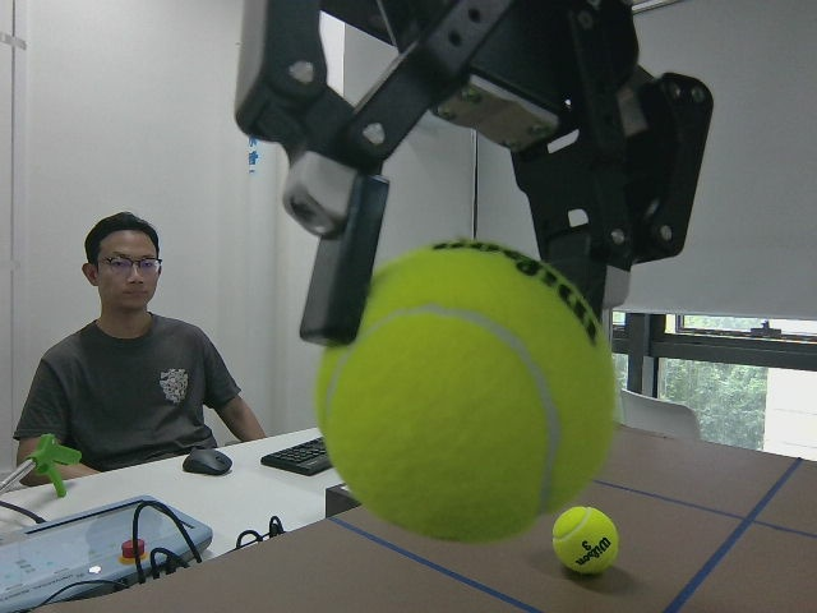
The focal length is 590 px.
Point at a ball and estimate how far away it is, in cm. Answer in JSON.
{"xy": [466, 402], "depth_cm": 11.4}
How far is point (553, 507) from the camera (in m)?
0.131
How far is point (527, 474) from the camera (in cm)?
12.2
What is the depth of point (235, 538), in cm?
91.9
